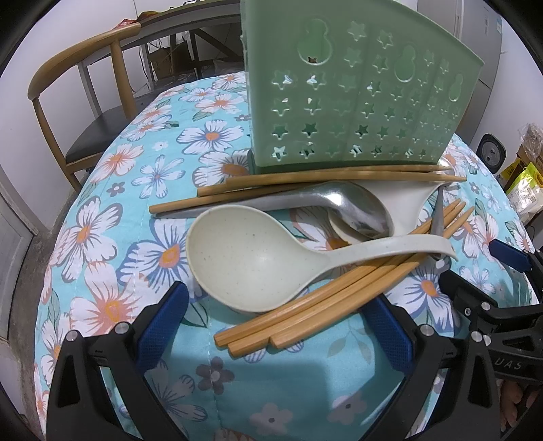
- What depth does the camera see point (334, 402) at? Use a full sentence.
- In this image, the depth of point (334, 402) is roughly 2.7 inches.
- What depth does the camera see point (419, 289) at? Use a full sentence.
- In this image, the depth of point (419, 289) is roughly 4.0 inches.
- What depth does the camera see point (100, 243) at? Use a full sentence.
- In this image, the depth of point (100, 243) is roughly 4.4 inches.
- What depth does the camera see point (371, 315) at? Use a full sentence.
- In this image, the depth of point (371, 315) is roughly 3.5 inches.
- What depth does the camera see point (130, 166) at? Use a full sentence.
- In this image, the depth of point (130, 166) is roughly 6.4 inches.
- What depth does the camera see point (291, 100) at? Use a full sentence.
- In this image, the depth of point (291, 100) is roughly 4.0 inches.
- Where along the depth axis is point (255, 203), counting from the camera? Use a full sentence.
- In this image, the depth of point (255, 203) is roughly 4.9 inches.
